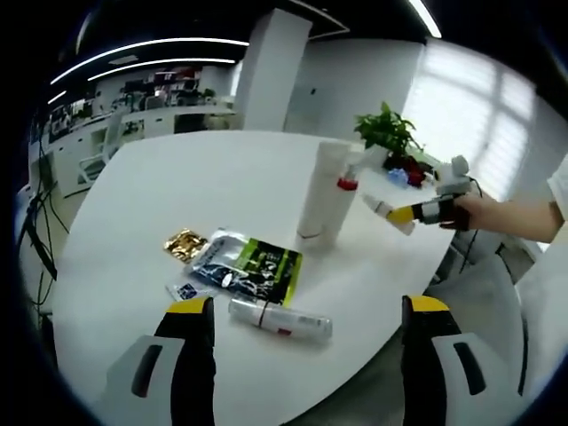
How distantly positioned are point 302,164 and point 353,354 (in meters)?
0.641

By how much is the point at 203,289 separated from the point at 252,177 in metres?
0.373

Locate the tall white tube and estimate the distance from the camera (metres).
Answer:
[321,193], 0.267 metres

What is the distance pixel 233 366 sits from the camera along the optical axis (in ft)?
0.486

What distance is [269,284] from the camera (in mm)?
251

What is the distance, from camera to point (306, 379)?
153mm

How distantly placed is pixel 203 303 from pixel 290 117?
12.172 ft

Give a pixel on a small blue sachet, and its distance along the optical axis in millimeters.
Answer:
[188,290], 205 millimeters

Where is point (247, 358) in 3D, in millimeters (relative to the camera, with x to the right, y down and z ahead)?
(-62, 157, 160)

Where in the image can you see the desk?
(178, 177)

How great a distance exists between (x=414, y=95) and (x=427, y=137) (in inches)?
22.70

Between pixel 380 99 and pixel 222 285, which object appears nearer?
pixel 222 285

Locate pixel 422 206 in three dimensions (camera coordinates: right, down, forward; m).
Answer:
(0.207, -0.021, 0.278)

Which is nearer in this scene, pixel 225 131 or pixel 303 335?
pixel 303 335

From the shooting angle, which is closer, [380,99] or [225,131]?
[225,131]

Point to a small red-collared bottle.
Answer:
[351, 177]

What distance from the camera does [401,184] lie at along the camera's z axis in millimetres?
793

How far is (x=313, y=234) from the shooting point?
312 mm

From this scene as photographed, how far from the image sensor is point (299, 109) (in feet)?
9.933

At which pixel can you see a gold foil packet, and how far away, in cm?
(186,243), 26.9 cm

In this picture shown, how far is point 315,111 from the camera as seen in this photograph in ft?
9.230

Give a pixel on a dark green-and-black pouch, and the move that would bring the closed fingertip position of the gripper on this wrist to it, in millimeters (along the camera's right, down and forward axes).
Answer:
[248, 267], offset (-78, 22, 140)

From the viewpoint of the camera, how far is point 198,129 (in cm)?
257.2
